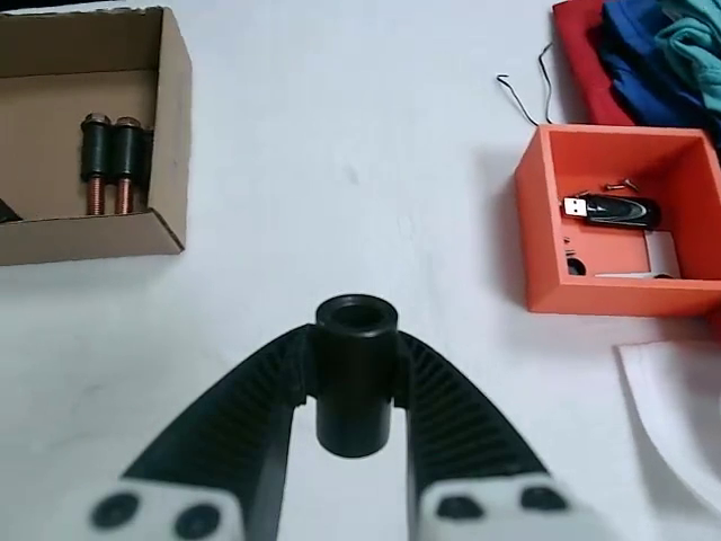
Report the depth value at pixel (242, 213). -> Roughly 32.5 cm
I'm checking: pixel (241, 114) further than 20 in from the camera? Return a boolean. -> False
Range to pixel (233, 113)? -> Roughly 35.4 cm
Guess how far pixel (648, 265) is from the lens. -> Roughly 31.6 cm
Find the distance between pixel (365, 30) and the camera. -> Roughly 38.3 cm
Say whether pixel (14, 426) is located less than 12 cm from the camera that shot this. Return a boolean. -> False
